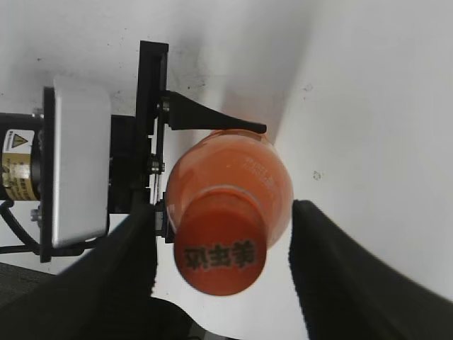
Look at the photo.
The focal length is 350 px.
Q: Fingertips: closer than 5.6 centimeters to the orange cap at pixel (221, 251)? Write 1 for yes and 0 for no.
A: 1
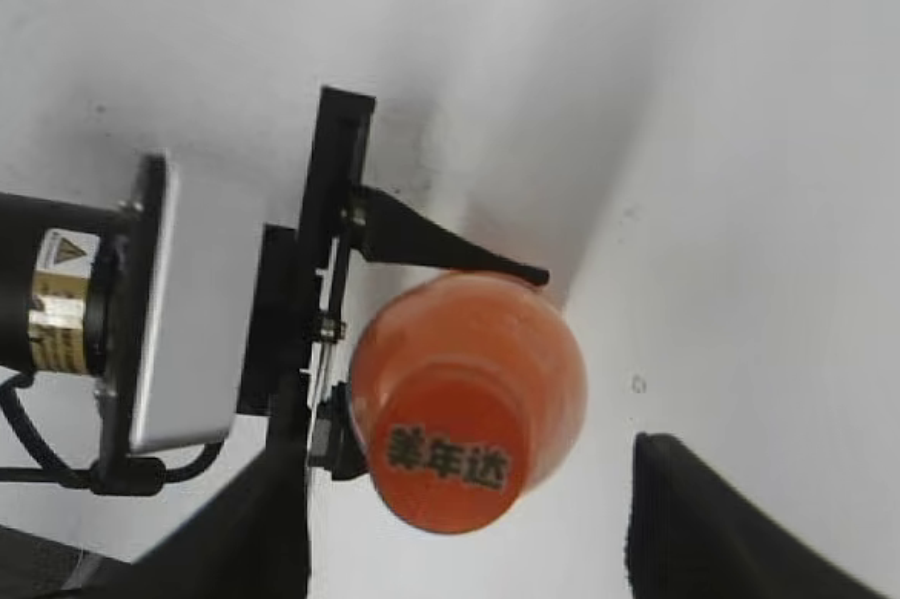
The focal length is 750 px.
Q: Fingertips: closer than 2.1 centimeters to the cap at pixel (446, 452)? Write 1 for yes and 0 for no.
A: 1
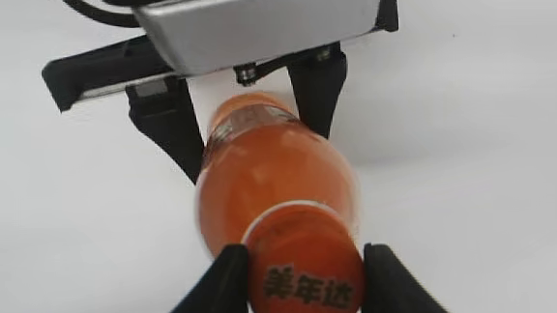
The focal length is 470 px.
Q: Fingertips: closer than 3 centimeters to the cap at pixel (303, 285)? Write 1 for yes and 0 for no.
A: 1
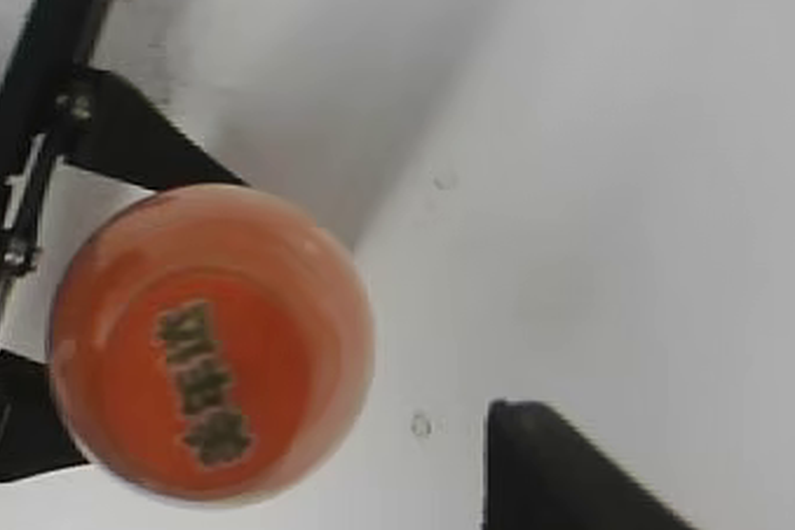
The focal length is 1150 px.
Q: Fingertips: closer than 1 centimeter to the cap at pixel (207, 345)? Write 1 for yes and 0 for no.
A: 0
